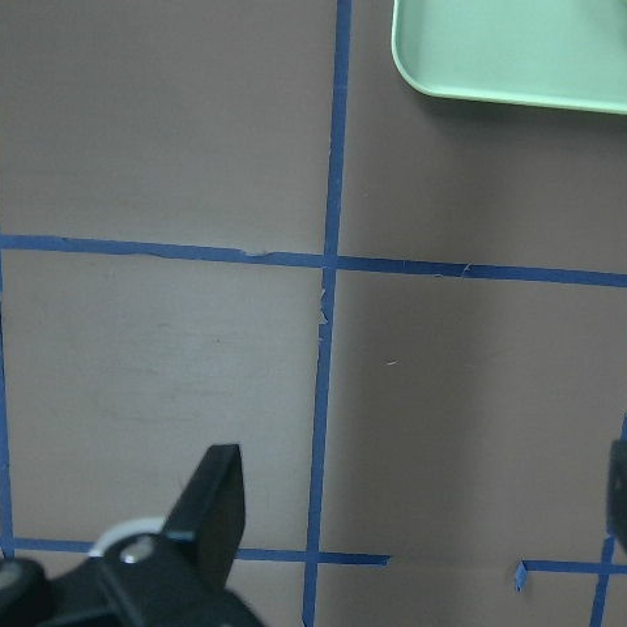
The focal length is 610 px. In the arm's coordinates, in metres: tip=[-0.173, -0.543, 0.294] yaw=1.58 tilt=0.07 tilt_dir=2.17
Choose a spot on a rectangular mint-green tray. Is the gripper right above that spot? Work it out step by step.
Rectangular mint-green tray: at (592, 55)
Where the gripper would land: (383, 297)
Offset right in the image ≈ 0.145 m
Offset up in the image ≈ 0.165 m
Image right, in the arm's axes = (cos(yaw), sin(yaw)) = (cos(1.58), sin(1.58)) = (-0.009, 1.000)
Image up, in the arm's axes = (-sin(yaw), cos(yaw)) = (-1.000, -0.009)
Move = offset right × image right + offset up × image up = 0.145 × (-0.009, 1.000) + 0.165 × (-1.000, -0.009) = (-0.166, 0.144) m
Goal = tip + move = (-0.173, -0.543) + (-0.166, 0.144) = (-0.339, -0.399) m
Length of the move = √((-0.166)² + 0.144²) = 0.220 m
Lined up (within 0.02 m)? 0.220 ≥ 0.02, so no
